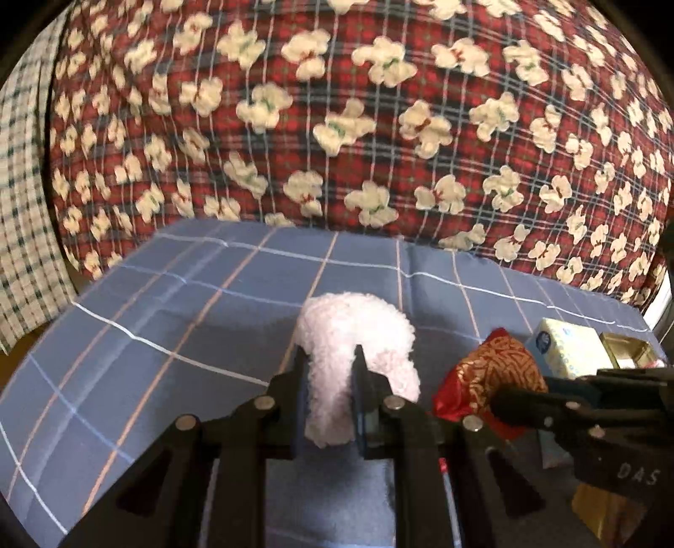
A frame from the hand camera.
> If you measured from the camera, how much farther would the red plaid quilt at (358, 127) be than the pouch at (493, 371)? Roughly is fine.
Roughly 16 cm.
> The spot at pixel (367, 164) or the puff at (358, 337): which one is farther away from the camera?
The spot at pixel (367, 164).
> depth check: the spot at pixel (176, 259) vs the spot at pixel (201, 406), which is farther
The spot at pixel (176, 259).
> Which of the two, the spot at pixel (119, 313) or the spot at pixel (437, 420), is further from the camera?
The spot at pixel (119, 313).
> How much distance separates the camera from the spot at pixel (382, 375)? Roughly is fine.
Roughly 10 cm.
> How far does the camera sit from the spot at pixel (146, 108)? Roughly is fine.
Roughly 27 cm.
